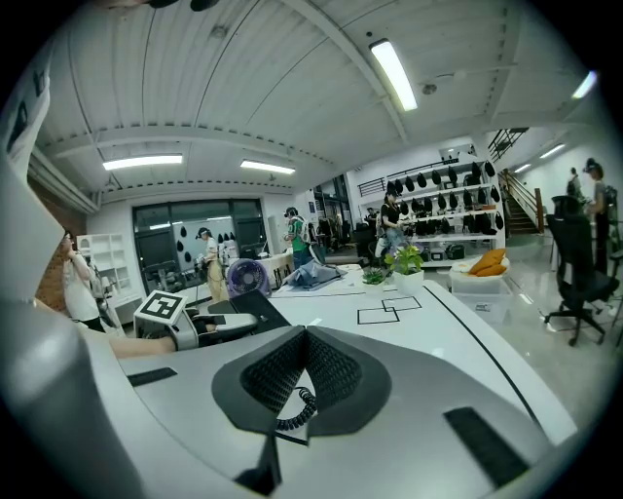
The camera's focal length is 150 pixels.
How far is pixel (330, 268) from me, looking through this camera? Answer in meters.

It's roughly 1.123 meters from the lens.

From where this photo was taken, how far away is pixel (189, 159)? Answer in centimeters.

Looks like 202.3 centimeters.

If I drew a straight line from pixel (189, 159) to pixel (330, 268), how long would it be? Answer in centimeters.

approx 316.9 centimeters

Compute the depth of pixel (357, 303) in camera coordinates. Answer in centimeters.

The depth is 41.7 centimeters.

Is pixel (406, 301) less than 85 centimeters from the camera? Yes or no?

yes

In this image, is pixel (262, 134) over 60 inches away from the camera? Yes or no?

yes

